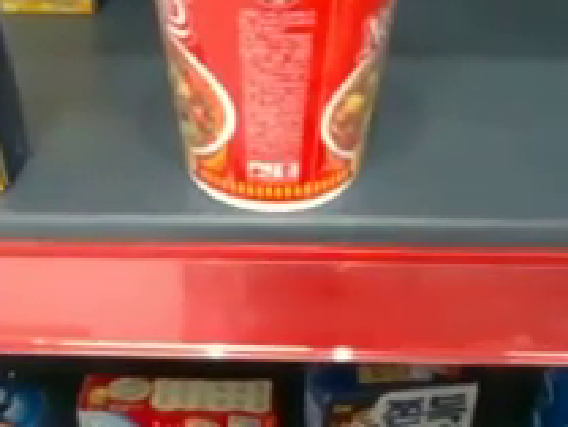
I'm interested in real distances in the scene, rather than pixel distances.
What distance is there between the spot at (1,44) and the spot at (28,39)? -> Measured point to point, the spot at (1,44) and the spot at (28,39) are 9.3 cm apart.
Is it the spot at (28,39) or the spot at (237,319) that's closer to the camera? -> Of the spot at (28,39) and the spot at (237,319), the one in front from the camera's view is the spot at (237,319).
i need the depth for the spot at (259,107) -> The distance between the camera and the spot at (259,107) comes out to 26.5 cm.
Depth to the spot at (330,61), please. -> The spot at (330,61) is at a depth of 25.8 cm.
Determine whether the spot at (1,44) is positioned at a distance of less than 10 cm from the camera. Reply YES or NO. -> NO
